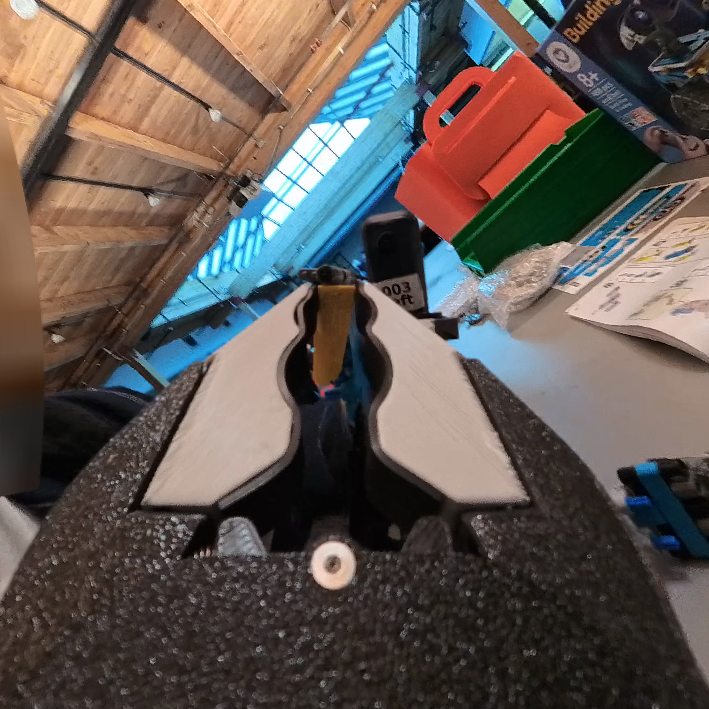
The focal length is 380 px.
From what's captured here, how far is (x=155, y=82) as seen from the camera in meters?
3.144

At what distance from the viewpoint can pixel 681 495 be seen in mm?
164

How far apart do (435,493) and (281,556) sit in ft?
0.090

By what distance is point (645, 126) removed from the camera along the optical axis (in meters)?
0.444

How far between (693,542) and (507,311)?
1.082ft

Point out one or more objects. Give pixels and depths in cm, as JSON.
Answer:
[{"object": "printed kit box", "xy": [691, 21], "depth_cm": 29.8}, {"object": "open instruction booklet", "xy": [691, 288], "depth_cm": 25.4}, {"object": "green bin", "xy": [569, 196], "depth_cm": 53.1}]

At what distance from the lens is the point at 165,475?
68 millimetres

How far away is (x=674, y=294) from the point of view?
264 millimetres

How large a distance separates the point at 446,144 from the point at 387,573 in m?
0.804

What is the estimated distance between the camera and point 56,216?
3.477 metres

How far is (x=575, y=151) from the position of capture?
50.7cm

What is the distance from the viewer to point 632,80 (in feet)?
1.289

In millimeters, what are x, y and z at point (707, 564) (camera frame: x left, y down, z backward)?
(-141, 83, -166)

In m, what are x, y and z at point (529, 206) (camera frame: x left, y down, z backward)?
(-0.248, -0.215, -0.537)

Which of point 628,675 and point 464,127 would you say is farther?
point 464,127

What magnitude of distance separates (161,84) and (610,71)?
410.5 centimetres
